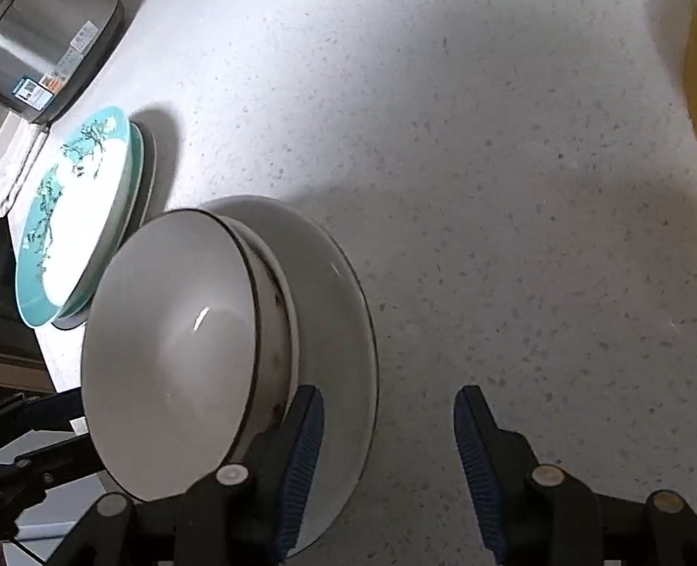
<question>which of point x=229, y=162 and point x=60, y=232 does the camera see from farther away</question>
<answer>point x=60, y=232</answer>
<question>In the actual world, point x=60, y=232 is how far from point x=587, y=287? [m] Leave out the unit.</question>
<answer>0.447</answer>
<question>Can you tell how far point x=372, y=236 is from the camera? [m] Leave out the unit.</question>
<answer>0.215</answer>
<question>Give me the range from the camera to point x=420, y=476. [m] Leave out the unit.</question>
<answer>0.174</answer>
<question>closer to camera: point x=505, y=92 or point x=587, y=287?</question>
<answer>point x=587, y=287</answer>
